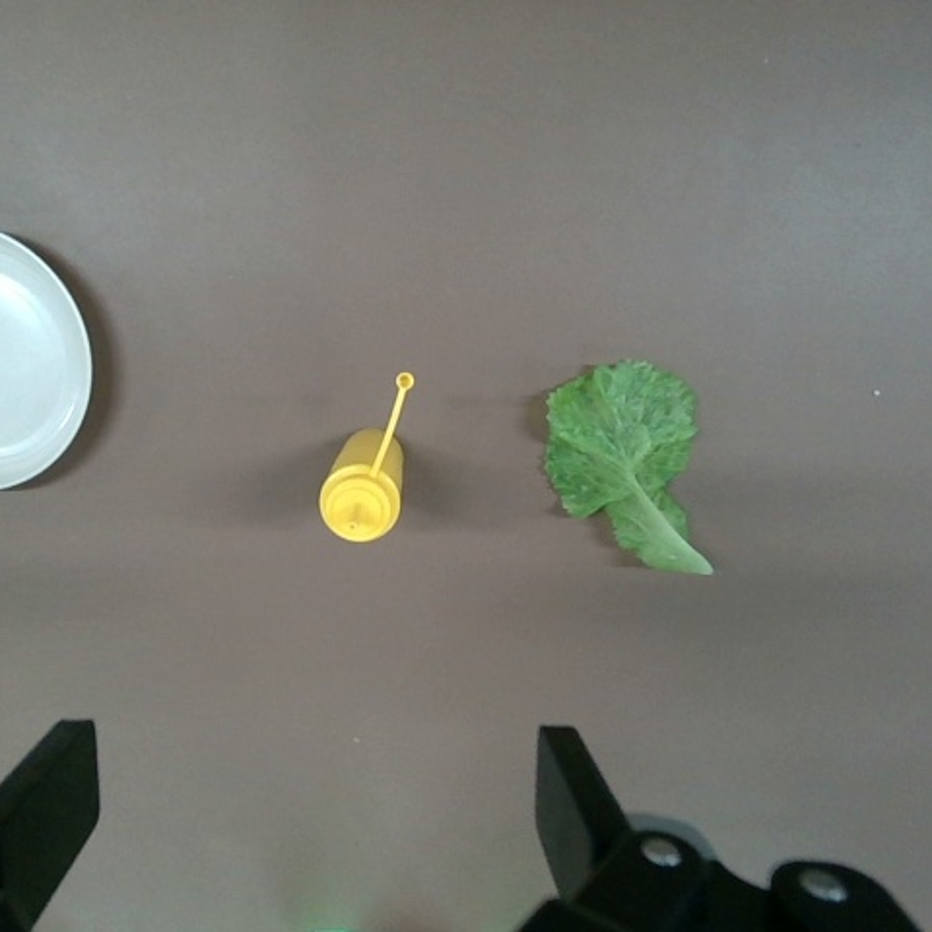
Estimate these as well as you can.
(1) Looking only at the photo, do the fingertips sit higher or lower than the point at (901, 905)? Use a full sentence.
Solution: The fingertips are higher in the photo.
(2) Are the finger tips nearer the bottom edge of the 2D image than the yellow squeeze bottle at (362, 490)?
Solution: Yes.
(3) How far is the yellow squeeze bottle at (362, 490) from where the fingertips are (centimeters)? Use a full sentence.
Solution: Measured from the fingertips, the yellow squeeze bottle at (362, 490) is 27.0 cm away.
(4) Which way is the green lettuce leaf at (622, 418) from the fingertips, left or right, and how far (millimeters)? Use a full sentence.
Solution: The TCP must translate sideways to align with the green lettuce leaf at (622, 418), by 195 mm to the right.
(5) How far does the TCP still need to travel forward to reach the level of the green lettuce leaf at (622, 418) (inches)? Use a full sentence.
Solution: The forward offset of the green lettuce leaf at (622, 418) from the gripper's fingertips along the approach axis is 15.3 in.
